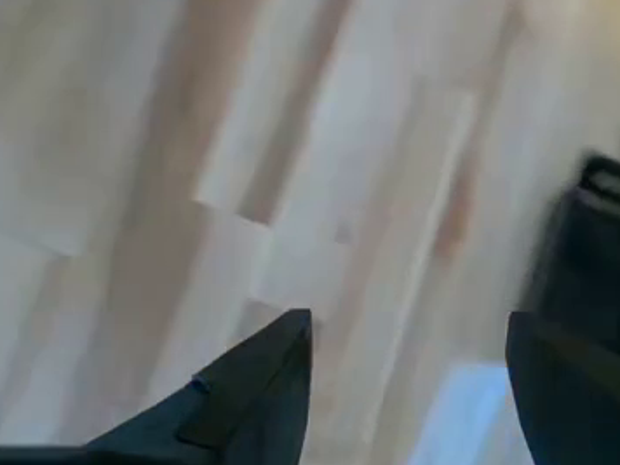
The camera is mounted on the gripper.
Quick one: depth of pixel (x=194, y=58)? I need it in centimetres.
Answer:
31.6 cm.
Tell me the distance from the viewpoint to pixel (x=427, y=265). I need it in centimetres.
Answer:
32.0 cm.
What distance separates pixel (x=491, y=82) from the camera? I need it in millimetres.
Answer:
331 mm.
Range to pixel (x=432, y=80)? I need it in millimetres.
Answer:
328 mm.
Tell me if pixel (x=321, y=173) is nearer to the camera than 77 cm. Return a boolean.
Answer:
True
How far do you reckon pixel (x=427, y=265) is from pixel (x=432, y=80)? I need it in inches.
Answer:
4.3 in.
